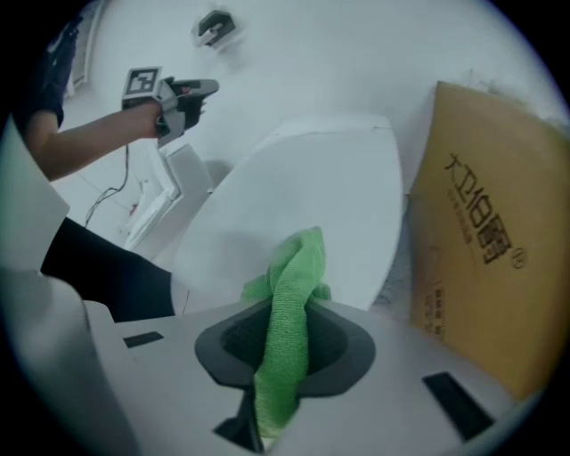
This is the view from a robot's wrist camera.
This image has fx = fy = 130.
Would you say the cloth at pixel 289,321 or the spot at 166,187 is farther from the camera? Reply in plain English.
The spot at 166,187.
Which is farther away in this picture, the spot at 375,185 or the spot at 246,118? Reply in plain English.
The spot at 246,118 is the farther one.
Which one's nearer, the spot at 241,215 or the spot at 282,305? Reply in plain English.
Going with the spot at 282,305.
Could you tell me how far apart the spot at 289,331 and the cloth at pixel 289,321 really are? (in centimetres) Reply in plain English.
Around 0.8 centimetres, point to point.
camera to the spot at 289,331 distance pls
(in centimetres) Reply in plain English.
Maybe 8.0 centimetres.
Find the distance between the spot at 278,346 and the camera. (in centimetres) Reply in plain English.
I'd estimate 7.6 centimetres.
